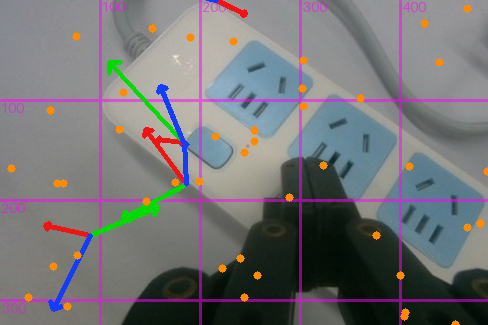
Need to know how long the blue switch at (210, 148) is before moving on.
Approximately 1.8 centimeters.
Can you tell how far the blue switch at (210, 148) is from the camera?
Looks like 11.7 centimeters.
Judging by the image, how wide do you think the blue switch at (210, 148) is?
Close to 1.1 centimeters.
